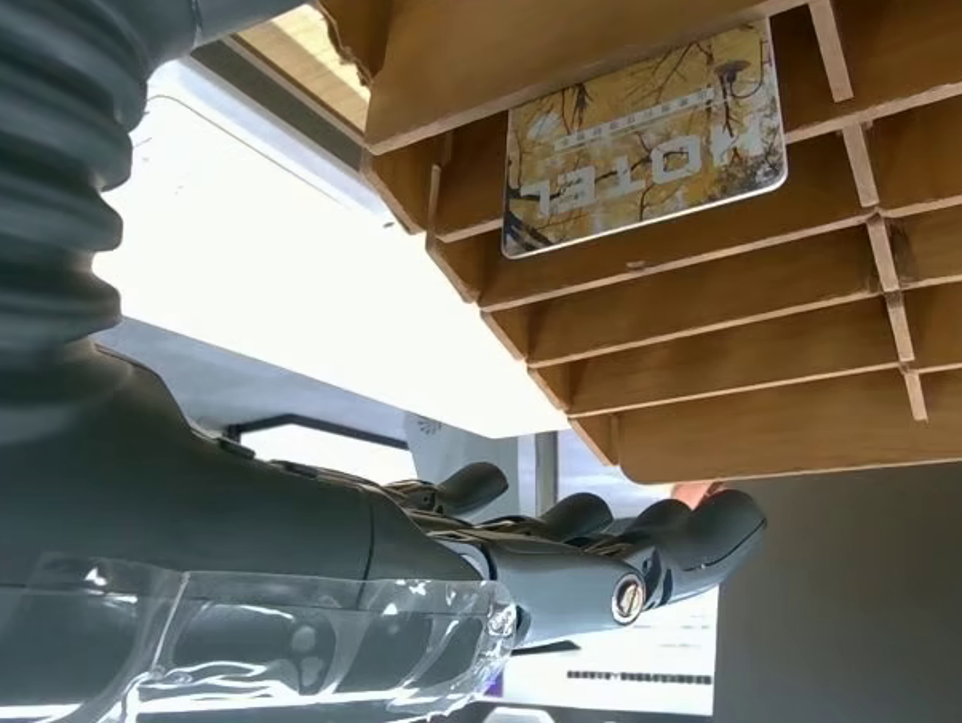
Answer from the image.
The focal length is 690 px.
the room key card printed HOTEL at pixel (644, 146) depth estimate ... 12 cm
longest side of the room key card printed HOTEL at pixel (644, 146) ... 5 cm
